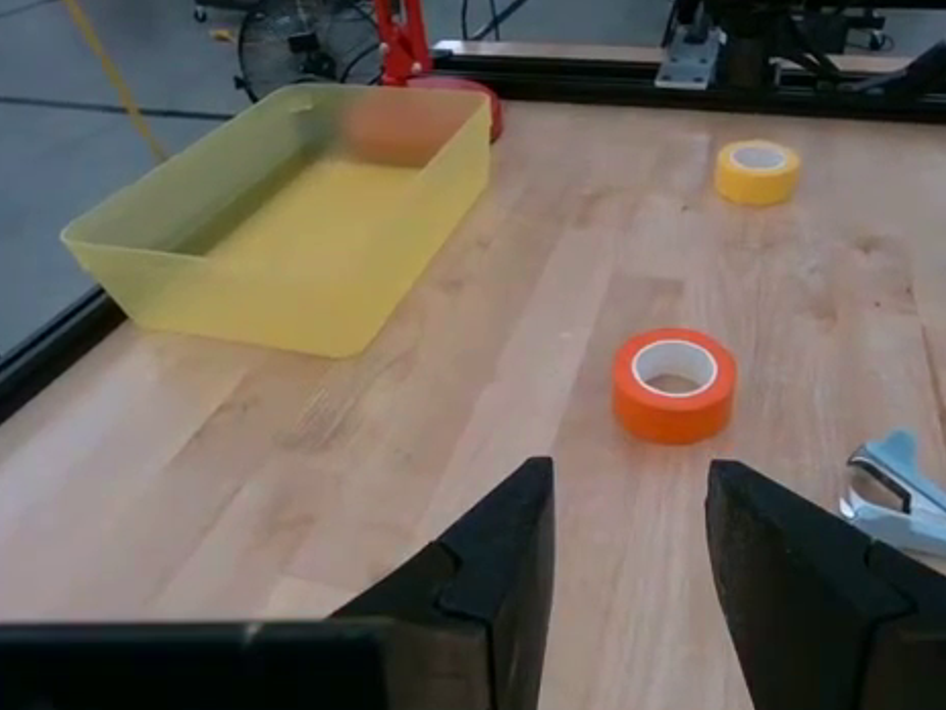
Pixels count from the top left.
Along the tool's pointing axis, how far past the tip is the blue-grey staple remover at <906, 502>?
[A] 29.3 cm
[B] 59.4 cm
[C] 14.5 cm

[C]

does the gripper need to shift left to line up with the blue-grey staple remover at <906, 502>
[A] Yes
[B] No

[B]

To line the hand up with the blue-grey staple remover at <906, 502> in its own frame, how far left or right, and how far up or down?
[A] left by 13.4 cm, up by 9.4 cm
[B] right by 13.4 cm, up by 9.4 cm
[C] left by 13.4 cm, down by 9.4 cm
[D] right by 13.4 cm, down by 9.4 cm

[D]

